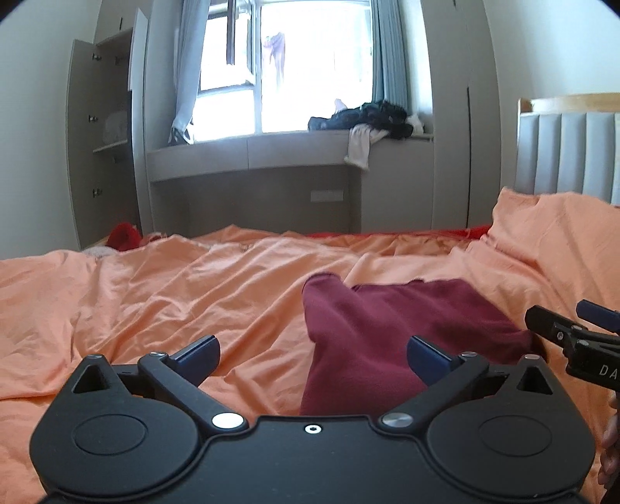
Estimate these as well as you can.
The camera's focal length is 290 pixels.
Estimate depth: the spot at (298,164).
approximately 5.4 ft
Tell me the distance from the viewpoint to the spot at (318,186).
approximately 7.2 ft
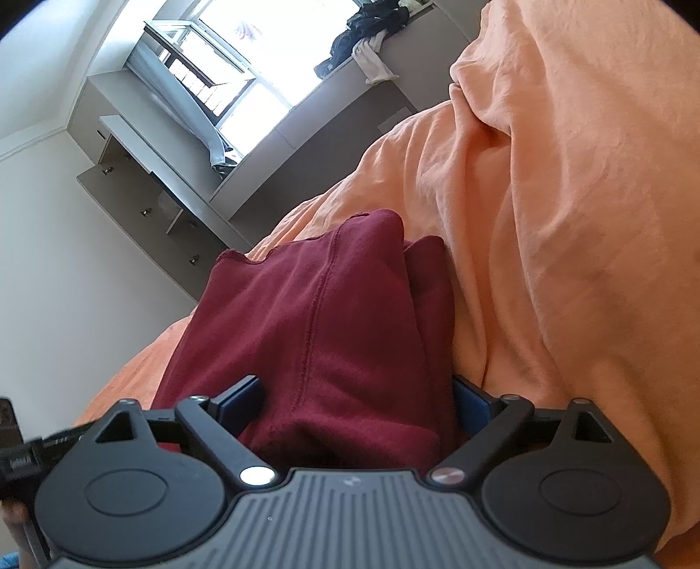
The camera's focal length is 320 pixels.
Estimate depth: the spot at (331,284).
approximately 0.4 ft
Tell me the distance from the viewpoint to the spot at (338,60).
approximately 4.6 ft
